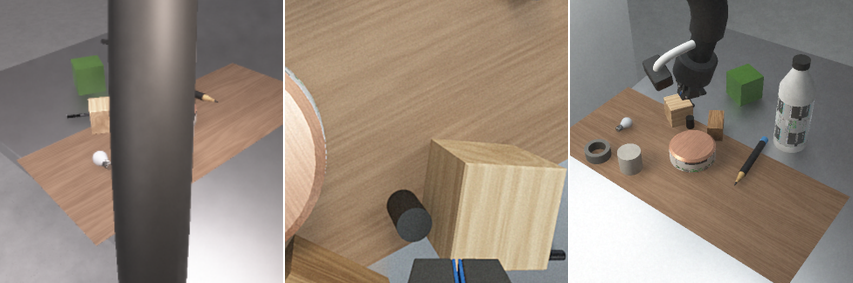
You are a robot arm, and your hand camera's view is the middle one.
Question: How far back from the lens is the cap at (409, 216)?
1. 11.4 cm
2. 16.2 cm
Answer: 2

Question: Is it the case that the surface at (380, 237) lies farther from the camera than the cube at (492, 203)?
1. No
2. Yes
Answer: 2

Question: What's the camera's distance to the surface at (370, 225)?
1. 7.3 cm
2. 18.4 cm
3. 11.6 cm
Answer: 2

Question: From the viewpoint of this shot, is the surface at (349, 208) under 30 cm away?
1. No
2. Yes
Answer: 2

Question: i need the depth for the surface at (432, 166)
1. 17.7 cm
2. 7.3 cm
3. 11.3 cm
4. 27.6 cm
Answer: 1

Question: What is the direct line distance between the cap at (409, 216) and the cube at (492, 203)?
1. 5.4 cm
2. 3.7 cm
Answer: 2

